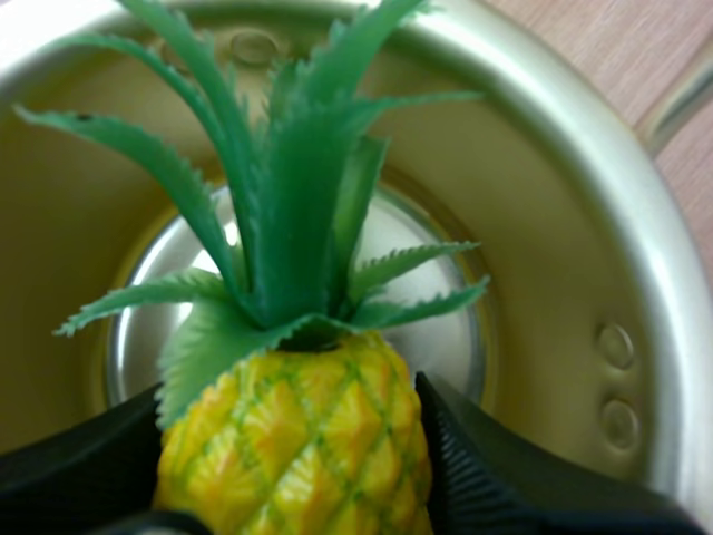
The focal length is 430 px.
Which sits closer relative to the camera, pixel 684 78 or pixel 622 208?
pixel 622 208

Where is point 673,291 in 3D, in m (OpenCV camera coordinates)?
(0.052, 0.003, 0.071)

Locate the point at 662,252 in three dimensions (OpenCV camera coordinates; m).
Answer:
(0.050, -0.003, 0.071)

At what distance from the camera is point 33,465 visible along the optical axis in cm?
6.6

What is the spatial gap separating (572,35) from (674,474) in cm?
14.3

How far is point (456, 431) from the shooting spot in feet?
0.267

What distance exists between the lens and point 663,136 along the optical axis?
14.8 cm

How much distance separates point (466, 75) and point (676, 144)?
113mm

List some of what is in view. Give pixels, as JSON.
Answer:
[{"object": "pineapple", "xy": [298, 440]}]

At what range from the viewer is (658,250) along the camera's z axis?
71mm

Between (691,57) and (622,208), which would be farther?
(691,57)

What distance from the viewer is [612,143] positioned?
0.073m

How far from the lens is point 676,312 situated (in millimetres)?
70

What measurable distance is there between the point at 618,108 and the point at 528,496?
0.143 m

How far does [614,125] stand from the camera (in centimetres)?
7.3

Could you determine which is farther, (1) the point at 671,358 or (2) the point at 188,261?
(2) the point at 188,261

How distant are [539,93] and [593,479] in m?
0.062

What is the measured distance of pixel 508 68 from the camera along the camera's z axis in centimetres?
7.5
